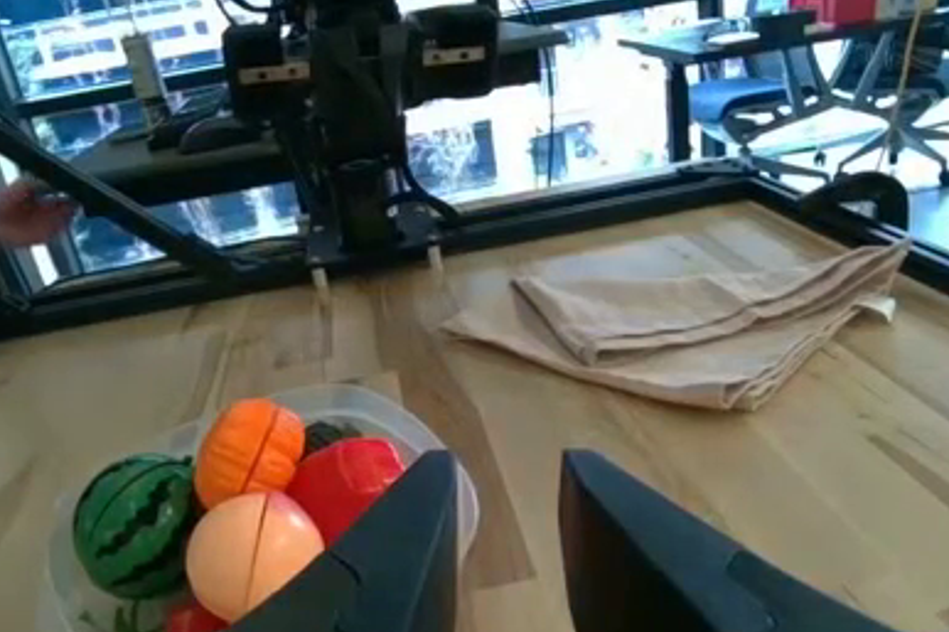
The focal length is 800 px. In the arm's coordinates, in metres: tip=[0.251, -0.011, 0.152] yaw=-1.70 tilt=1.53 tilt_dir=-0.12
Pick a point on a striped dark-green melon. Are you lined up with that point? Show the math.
Striped dark-green melon: pixel (136, 515)
Where the gripper would land if lowered straight down: below the image
Offset right in the image ≈ -0.149 m
Offset up in the image ≈ 0.171 m
Image right, in the arm's axes = (cos(yaw), sin(yaw)) = (cos(-1.70), sin(-1.70)) = (-0.129, -0.992)
Image up, in the arm's axes = (-sin(yaw), cos(yaw)) = (0.992, -0.129)
Move = offset right × image right + offset up × image up = -0.149 × (-0.129, -0.992) + 0.171 × (0.992, -0.129) = (0.189, 0.126) m
New position = tip + move = (0.251, -0.011) + (0.189, 0.126) = (0.440, 0.115) m
Distance to move = √(0.189² + 0.126²) = 0.227 m
Lined up (within 0.02 m)? 0.227 ≥ 0.02, so no
